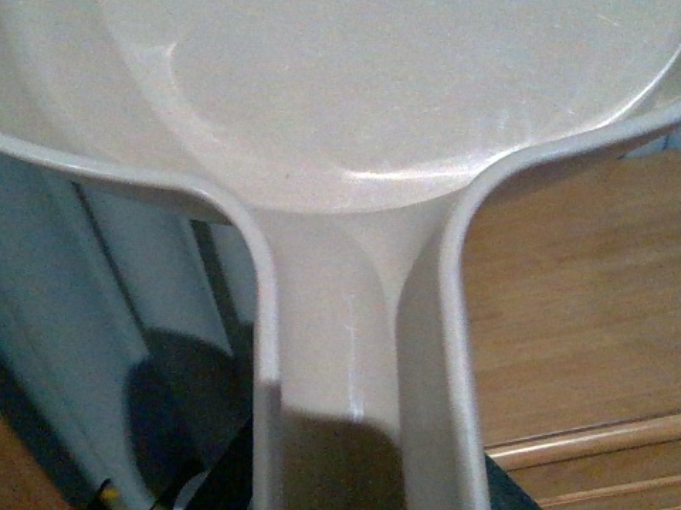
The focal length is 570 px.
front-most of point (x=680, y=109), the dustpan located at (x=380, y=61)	point (x=680, y=109)
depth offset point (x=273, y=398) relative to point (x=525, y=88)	-8.6 cm
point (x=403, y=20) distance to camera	16.2 cm
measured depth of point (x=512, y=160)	7.8 cm
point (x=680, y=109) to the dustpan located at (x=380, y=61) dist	9.3 cm
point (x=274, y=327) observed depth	7.3 cm
